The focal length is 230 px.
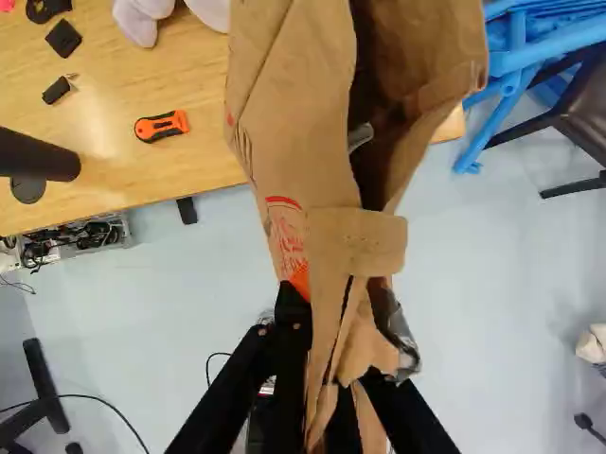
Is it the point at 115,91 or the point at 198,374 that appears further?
the point at 198,374

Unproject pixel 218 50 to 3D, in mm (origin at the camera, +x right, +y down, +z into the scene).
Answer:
(-191, -379, 450)

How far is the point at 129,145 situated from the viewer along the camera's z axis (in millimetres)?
466

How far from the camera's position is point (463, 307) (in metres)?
1.22

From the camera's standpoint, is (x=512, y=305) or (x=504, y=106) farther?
(x=512, y=305)

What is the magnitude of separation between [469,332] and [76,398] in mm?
2282

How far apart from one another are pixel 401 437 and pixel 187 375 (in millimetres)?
1535

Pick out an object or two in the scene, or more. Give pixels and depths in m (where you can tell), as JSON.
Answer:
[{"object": "bag", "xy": [294, 124]}, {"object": "orange-black cutter", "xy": [162, 126], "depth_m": 0.450}]

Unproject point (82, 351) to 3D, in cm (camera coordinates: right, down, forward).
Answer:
(-129.6, 64.8, 123.0)

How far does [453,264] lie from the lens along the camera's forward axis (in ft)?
3.94

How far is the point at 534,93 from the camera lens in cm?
112.8

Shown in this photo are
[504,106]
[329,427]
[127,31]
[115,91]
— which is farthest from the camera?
[504,106]

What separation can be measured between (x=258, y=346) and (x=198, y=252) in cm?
121.9

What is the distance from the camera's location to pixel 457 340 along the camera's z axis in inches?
48.34

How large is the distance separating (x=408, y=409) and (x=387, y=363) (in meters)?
0.02

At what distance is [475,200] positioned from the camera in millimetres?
1182

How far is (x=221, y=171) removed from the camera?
0.47 metres

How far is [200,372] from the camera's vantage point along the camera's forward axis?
48.90 inches
